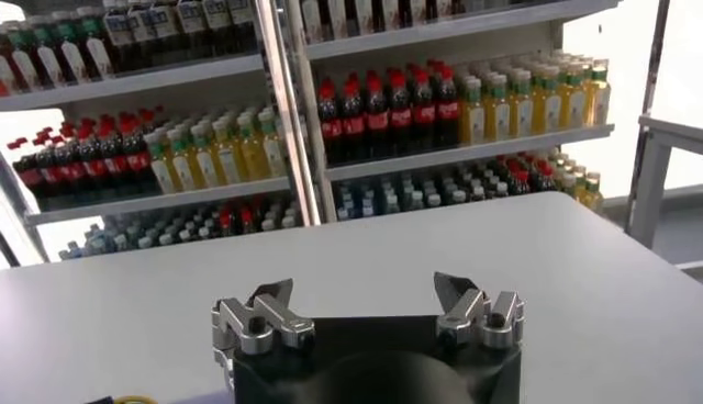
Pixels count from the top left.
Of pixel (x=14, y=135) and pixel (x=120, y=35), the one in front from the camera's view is pixel (x=120, y=35).
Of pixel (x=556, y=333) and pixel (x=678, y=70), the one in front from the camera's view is pixel (x=556, y=333).
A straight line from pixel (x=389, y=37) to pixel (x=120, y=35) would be 0.77 m long.
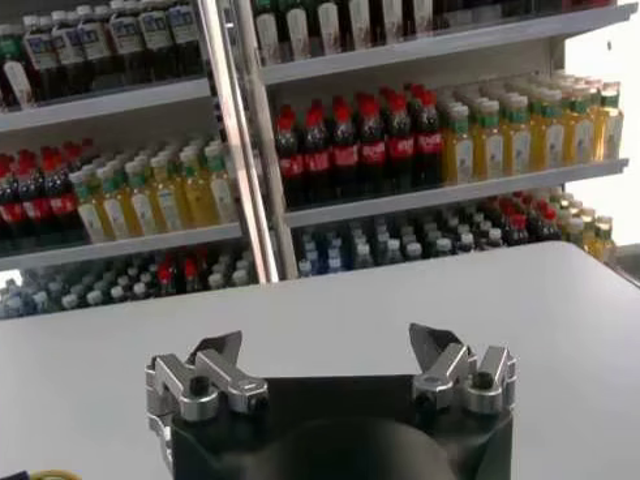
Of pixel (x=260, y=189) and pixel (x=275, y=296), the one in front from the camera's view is pixel (x=275, y=296).
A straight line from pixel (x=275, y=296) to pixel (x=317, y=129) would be 0.62 m long.
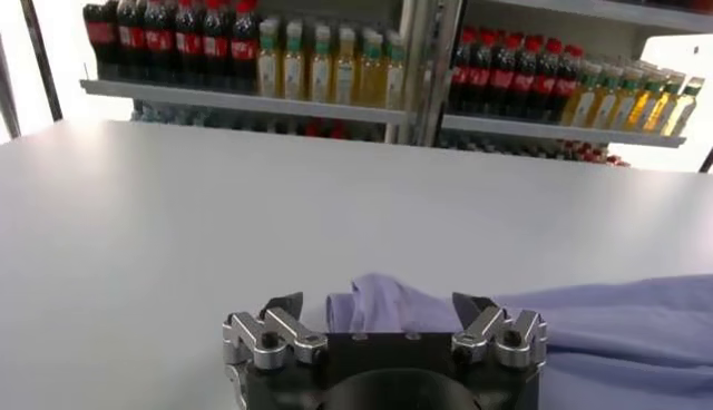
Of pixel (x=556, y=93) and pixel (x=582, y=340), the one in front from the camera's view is pixel (x=582, y=340).
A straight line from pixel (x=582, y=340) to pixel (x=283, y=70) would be 1.00 m long.
